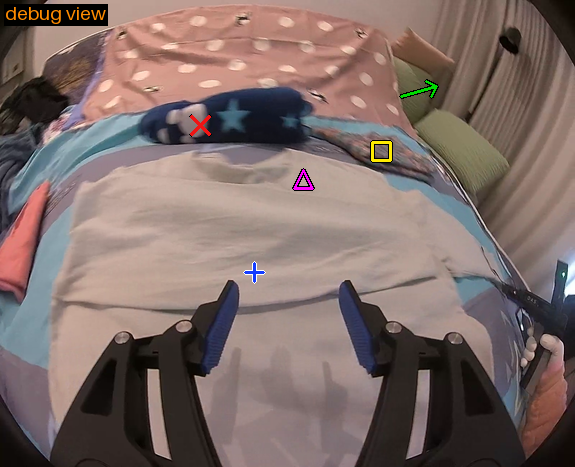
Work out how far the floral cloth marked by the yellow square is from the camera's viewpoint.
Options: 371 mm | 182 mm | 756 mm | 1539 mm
371 mm
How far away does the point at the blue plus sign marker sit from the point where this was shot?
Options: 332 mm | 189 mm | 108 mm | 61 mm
189 mm
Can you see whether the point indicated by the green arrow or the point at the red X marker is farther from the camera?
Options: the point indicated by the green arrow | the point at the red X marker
the point indicated by the green arrow
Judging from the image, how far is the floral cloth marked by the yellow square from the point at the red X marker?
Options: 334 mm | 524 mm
334 mm
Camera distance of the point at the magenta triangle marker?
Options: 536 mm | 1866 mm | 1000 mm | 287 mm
287 mm
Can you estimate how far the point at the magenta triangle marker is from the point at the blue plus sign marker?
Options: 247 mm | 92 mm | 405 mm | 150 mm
150 mm
